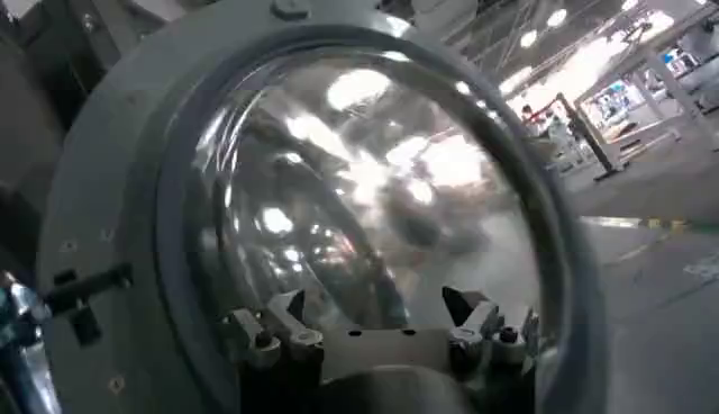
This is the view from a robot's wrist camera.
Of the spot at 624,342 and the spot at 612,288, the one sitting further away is the spot at 612,288.
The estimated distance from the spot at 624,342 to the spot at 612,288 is 0.4 metres.
